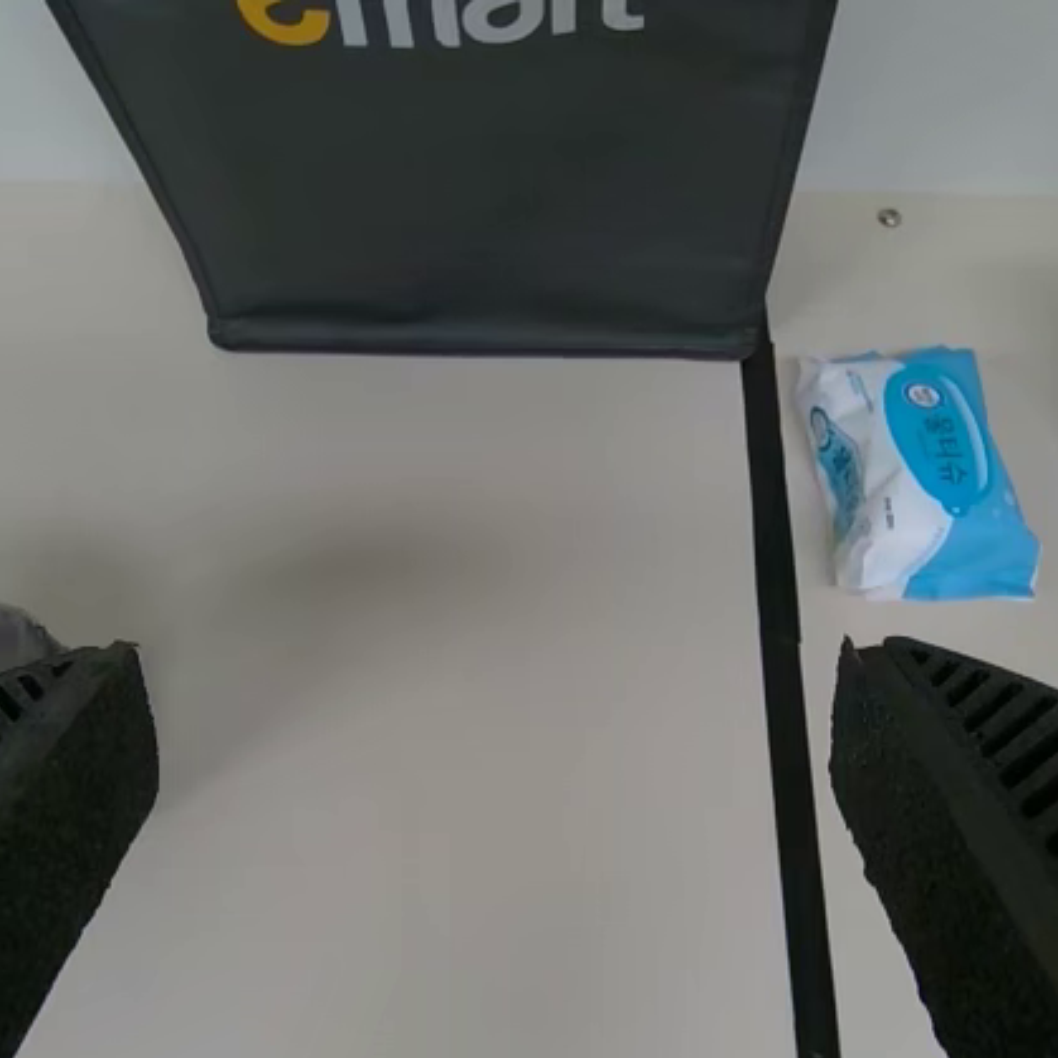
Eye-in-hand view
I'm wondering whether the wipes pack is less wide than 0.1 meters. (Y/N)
Y
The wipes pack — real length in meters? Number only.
0.117
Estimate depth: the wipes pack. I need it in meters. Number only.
0.439
